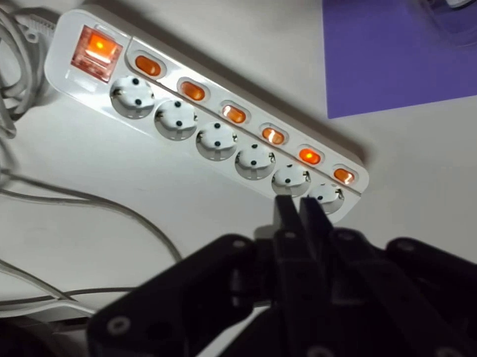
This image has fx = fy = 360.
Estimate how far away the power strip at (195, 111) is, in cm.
32.5
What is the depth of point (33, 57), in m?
0.324
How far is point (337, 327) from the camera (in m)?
0.077
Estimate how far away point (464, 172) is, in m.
0.403
